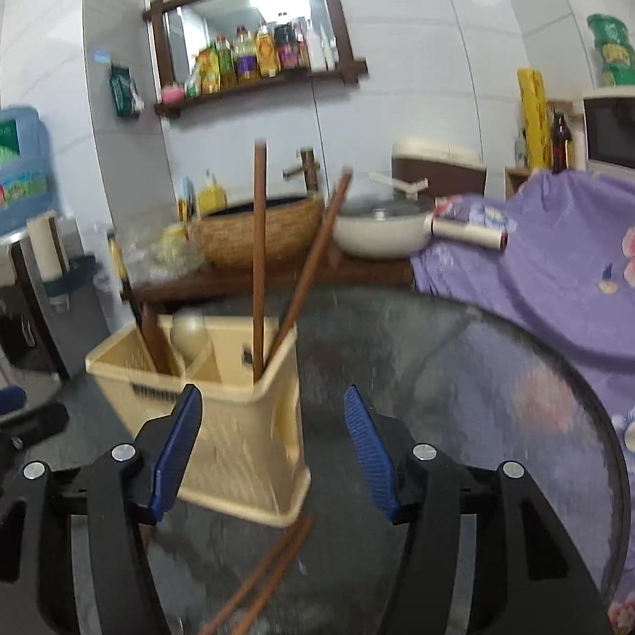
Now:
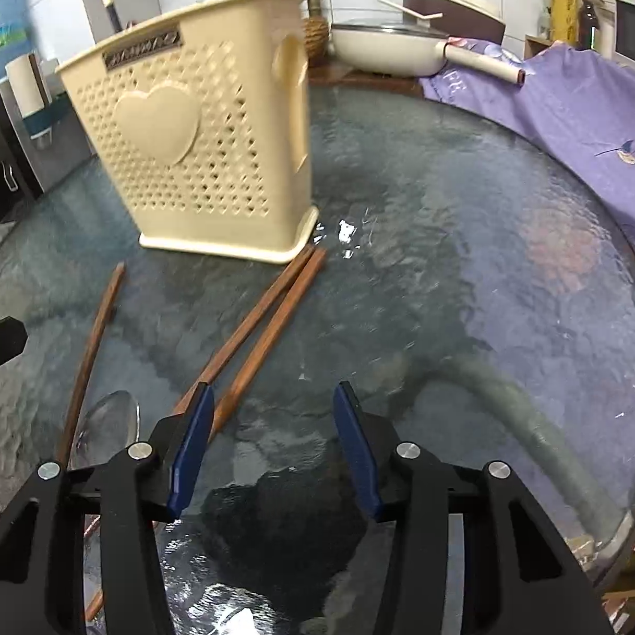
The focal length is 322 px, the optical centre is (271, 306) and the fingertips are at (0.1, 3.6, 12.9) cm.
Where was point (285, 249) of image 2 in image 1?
[282, 514]
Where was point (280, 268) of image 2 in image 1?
[280, 531]
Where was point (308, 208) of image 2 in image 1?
[301, 473]
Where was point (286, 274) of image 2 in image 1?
[286, 535]
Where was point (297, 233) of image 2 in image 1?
[293, 502]
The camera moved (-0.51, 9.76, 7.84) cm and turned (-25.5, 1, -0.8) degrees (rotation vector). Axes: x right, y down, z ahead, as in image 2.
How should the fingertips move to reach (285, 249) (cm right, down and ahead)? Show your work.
In image 1: (282, 514)
Lens distortion: too large to triangulate
Depth by eye ≈ 19.9 cm
Right of the camera = (x − centre x) × depth ÷ focal length = (285 − 271) × 19.9 ÷ 322 = 0.9 cm
Down from the camera = (y − centre y) × depth ÷ focal length = (249 − 306) × 19.9 ÷ 322 = -3.5 cm
Offset = (right, down, depth) − fingertips = (0.9, -3.5, 19.9) − (0.1, 3.6, 12.9) = (0.8, -7.1, 7.0) cm
Would closing now pinch that exact spot? no
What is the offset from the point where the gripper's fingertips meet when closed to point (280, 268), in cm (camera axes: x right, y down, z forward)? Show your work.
In image 1: (280, 531)
Lens distortion: too large to triangulate
Depth by eye ≈ 20.1 cm
Right of the camera = (x − centre x) × depth ÷ focal length = (280 − 271) × 20.1 ÷ 322 = 0.6 cm
Down from the camera = (y − centre y) × depth ÷ focal length = (268 − 306) × 20.1 ÷ 322 = -2.4 cm
Offset = (right, down, depth) − fingertips = (0.6, -2.4, 20.1) − (0.1, 3.6, 12.9) = (0.5, -6.0, 7.2) cm
Would closing now pinch that exact spot? no
